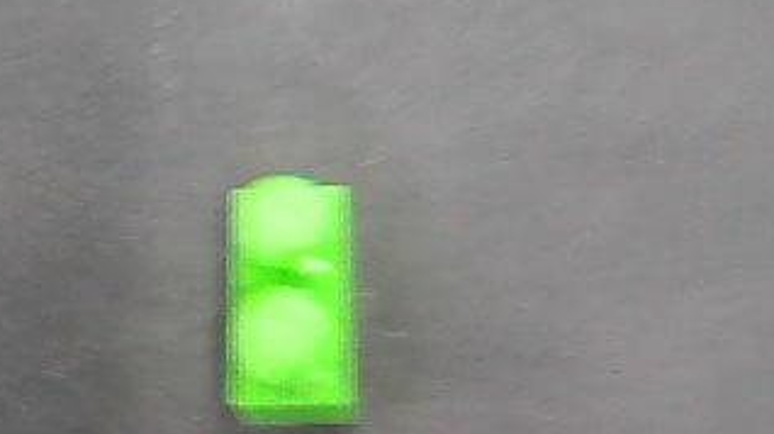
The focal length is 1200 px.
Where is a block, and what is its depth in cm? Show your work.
Location: (295, 305)
Opposite edges: (292, 174), (292, 423)
Size in pixels = 423 − 174 = 249 px
Physical size ≈ 7.0 cm
Distance = focal length × physical size / size in pixels = 1200 × 7.0 / 249 = 33.7 cm
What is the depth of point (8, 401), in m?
0.362
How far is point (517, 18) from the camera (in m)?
0.408
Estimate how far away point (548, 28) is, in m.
0.406
